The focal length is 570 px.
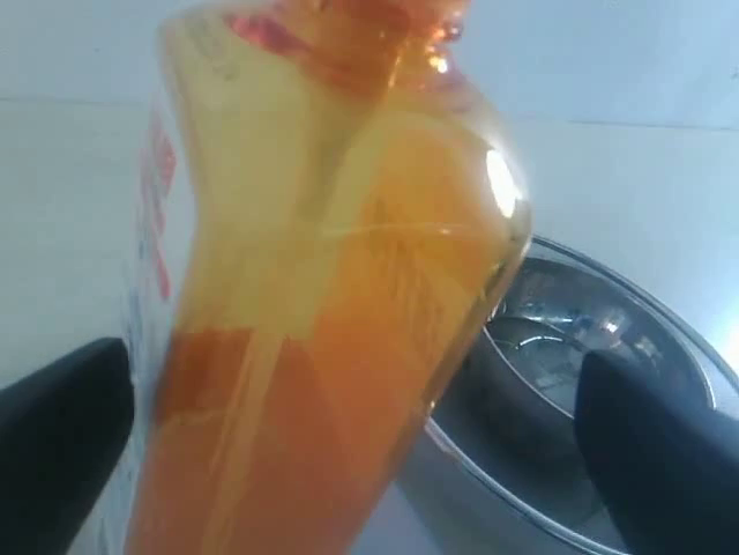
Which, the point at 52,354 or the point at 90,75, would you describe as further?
the point at 90,75

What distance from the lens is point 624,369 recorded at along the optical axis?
10.8 centimetres

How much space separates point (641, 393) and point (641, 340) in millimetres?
289

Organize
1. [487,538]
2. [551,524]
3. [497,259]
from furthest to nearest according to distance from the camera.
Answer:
[497,259], [487,538], [551,524]

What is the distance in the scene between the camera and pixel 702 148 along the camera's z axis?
3.409ft

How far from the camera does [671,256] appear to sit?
0.62m

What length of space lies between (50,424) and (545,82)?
84.6cm

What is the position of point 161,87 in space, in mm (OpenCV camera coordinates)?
(-193, -154, 535)

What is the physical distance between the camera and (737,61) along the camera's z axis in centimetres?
104.1

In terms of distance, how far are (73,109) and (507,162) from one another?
0.46 metres

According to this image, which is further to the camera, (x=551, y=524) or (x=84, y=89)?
(x=84, y=89)

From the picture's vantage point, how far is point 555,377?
0.34 m

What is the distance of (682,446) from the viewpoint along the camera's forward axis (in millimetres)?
84

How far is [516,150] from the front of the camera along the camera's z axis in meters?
0.73

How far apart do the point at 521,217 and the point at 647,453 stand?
0.48m

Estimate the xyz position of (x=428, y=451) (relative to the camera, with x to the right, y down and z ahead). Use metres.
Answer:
(0.026, 0.084, 0.241)

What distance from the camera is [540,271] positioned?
14.74 inches

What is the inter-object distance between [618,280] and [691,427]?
1.054 feet

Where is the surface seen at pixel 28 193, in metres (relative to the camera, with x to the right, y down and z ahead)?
(-0.231, -0.040, 0.392)

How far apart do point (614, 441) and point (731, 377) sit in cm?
28.3

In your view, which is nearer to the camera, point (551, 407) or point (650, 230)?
point (551, 407)

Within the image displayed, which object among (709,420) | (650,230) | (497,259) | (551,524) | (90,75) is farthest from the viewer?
(650,230)

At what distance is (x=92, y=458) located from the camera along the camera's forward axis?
0.10 metres
